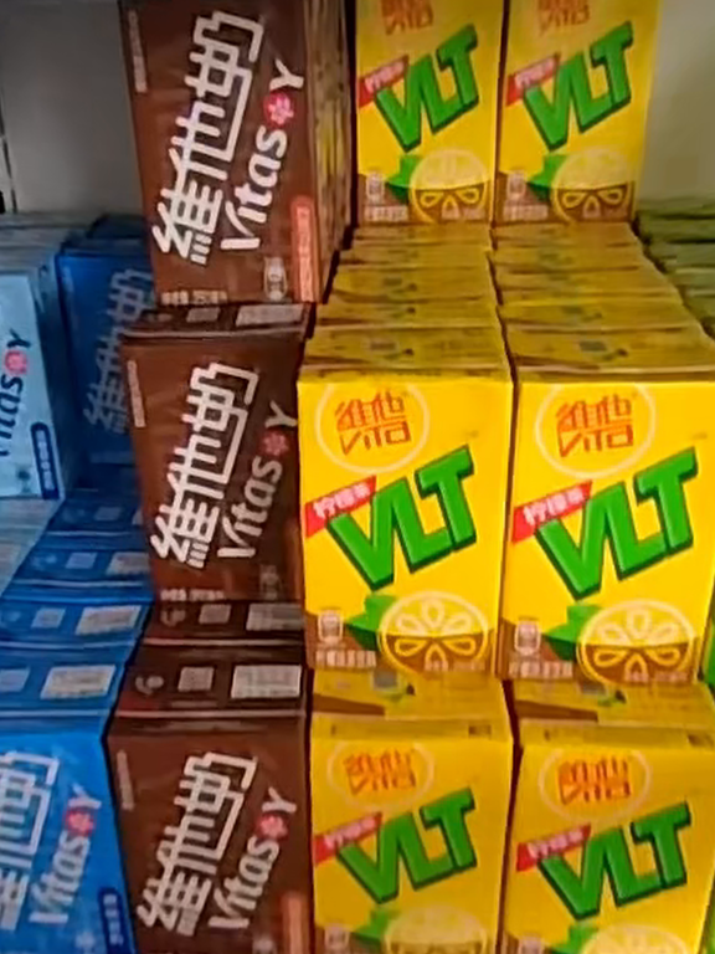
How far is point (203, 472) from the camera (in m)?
0.351
